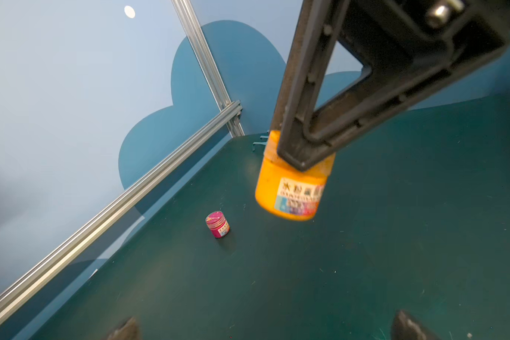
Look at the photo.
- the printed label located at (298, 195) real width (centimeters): 1.7
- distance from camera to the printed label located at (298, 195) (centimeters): 9.6
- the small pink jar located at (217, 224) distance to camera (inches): 16.9
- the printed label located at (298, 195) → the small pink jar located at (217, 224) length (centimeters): 35.4
